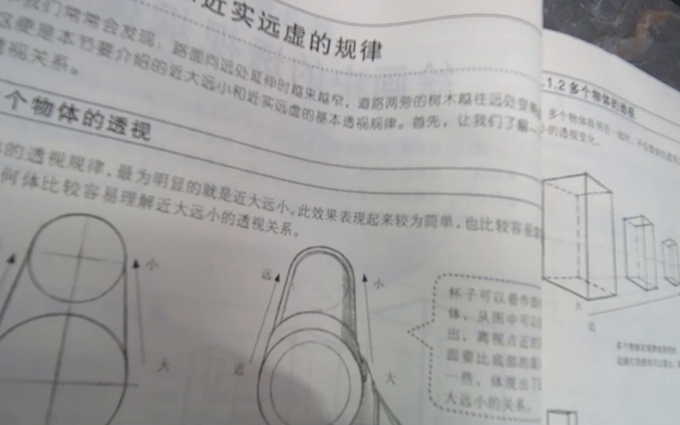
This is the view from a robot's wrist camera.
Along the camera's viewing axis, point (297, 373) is 9.7 cm out.
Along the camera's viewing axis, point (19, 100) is 8.3 cm out.
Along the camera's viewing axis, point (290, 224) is 10.4 cm out.
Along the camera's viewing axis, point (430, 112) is 11.5 cm out.
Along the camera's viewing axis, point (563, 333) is 12.0 cm out.
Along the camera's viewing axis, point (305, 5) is 12.0 cm out.
